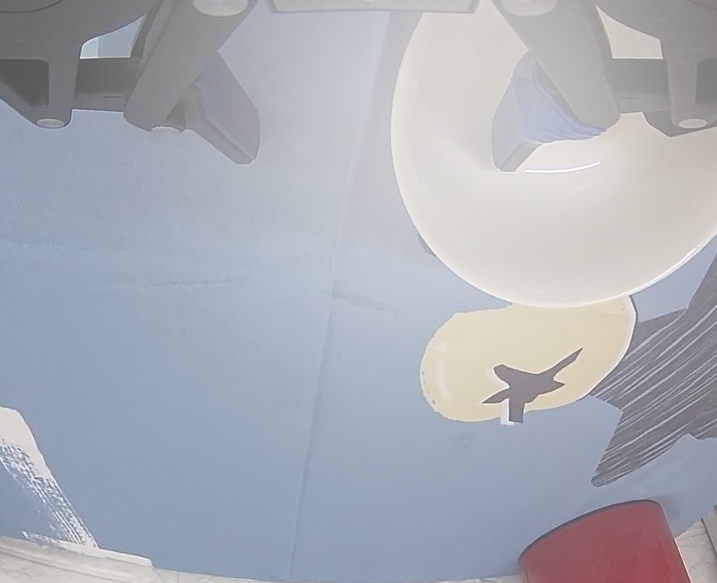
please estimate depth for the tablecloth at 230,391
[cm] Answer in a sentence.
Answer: The tablecloth at 230,391 has a depth from the camera of 24 cm.
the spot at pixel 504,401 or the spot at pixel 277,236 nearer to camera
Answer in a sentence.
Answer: Between the spot at pixel 277,236 and the spot at pixel 504,401, the nearer to the camera turns out to be the spot at pixel 277,236.
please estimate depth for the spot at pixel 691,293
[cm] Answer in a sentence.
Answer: Along the camera's viewing axis, the spot at pixel 691,293 is 22 cm out.
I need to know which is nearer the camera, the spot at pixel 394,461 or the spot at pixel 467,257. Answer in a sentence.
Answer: Of the spot at pixel 394,461 and the spot at pixel 467,257, the camera is closer to the spot at pixel 467,257.
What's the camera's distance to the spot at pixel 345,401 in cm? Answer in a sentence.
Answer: The spot at pixel 345,401 lies at roughly 25 cm from the camera.
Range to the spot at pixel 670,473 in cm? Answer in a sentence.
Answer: Seen from the camera, the spot at pixel 670,473 lies at a depth of 33 cm.
